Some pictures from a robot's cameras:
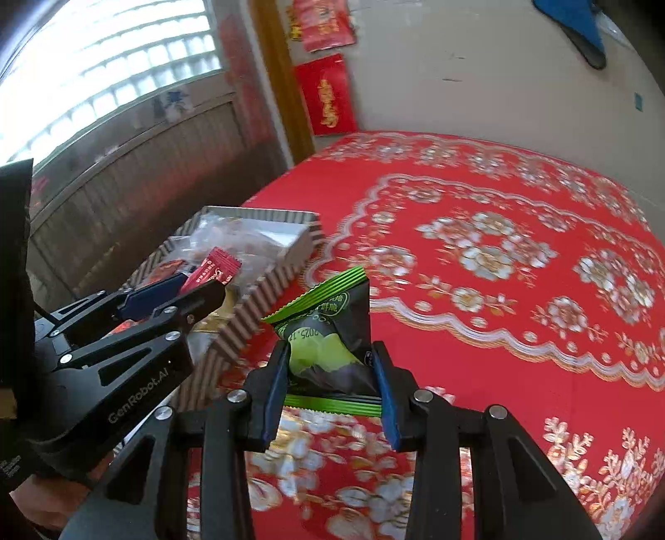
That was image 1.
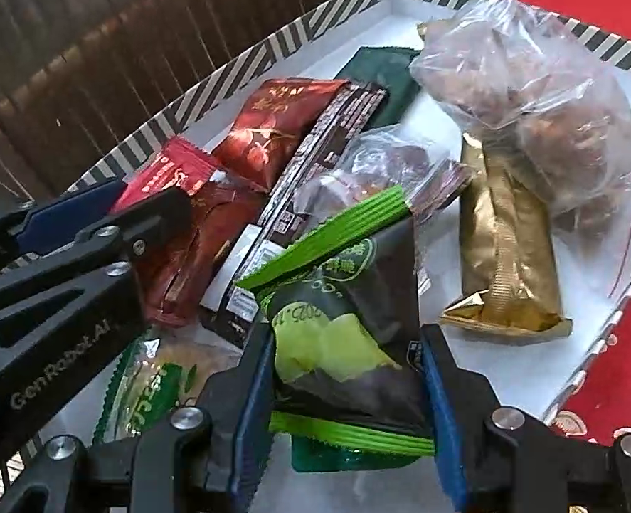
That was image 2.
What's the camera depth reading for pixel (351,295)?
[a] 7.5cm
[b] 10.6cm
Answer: b
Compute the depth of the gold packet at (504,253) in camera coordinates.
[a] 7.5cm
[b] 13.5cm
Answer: b
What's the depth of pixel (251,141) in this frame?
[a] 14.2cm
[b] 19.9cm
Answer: b
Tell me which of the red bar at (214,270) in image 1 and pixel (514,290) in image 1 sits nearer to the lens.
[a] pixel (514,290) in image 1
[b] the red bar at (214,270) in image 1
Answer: b
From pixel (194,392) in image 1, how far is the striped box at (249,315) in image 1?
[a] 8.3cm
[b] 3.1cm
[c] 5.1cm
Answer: a
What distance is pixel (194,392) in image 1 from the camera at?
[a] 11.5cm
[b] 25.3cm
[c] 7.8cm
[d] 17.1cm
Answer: d
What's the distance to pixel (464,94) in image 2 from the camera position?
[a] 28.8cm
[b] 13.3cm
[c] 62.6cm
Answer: b
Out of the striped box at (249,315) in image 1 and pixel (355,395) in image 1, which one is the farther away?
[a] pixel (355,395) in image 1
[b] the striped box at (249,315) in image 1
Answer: b
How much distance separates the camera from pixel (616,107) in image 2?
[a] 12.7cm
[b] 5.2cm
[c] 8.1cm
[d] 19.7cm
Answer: a
